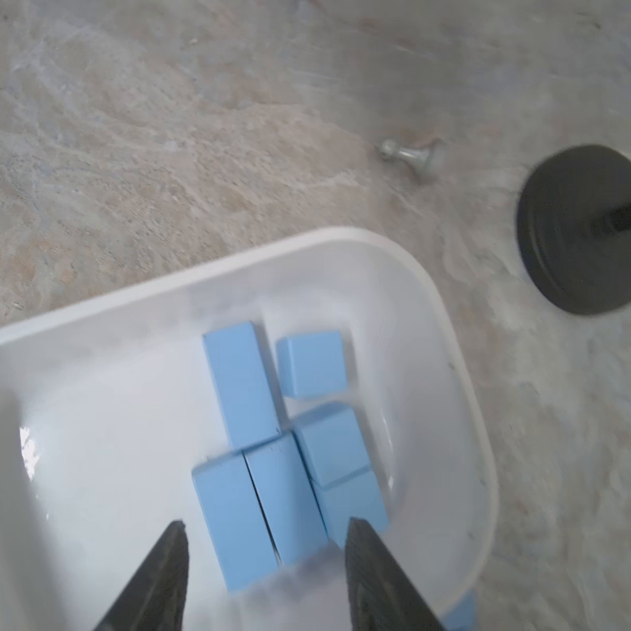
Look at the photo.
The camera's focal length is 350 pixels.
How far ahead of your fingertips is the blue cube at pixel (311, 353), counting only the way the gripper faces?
9.8 centimeters
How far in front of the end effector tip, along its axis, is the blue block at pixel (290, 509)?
6.4 centimeters
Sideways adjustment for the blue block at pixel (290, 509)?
right by 1.1 centimeters
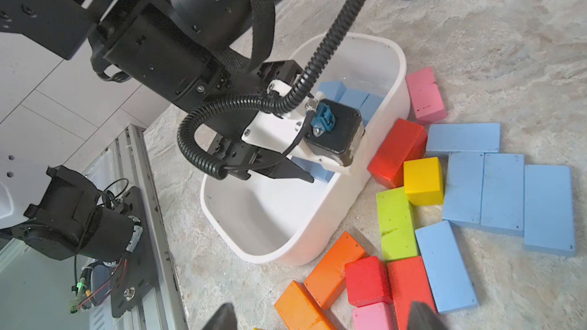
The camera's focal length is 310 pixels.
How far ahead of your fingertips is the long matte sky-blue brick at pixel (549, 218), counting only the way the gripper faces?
11.6 centimeters
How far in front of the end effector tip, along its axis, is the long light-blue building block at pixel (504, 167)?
16.0 centimeters
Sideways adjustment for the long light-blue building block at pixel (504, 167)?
right by 15.1 centimeters
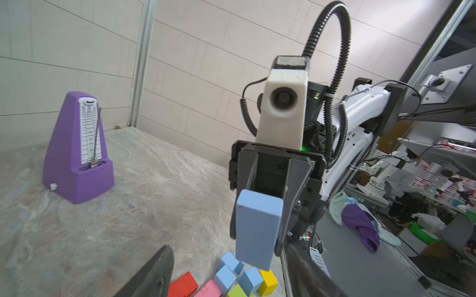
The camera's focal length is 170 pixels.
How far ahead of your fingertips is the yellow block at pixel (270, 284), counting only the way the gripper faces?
11.4 centimeters
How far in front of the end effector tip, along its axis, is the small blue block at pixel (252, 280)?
11.4 centimeters
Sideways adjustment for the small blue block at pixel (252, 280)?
right by 3.9 centimeters
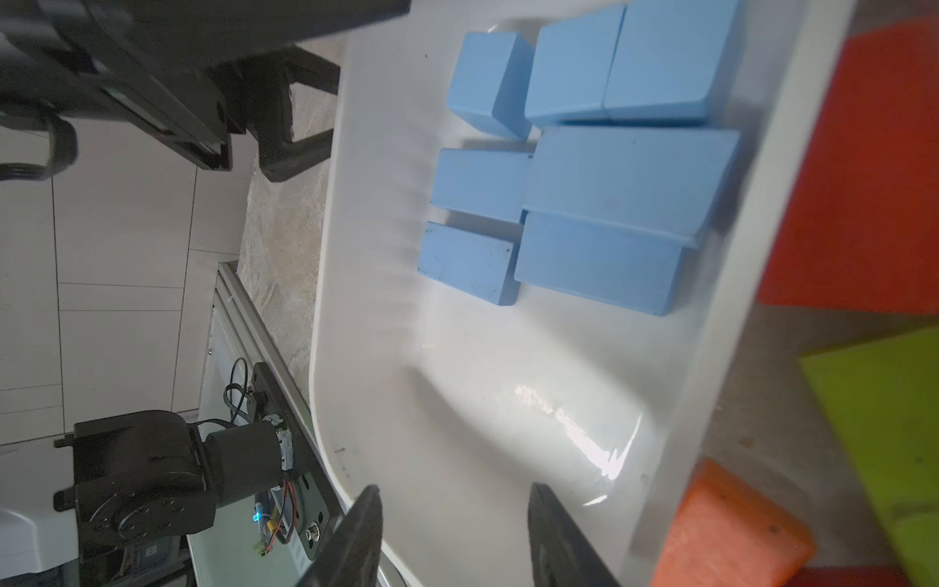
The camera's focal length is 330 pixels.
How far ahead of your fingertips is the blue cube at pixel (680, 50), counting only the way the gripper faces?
5.7 centimeters
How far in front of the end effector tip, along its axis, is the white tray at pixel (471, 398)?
8.6 centimeters
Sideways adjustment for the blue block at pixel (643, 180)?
right by 6.0 centimeters
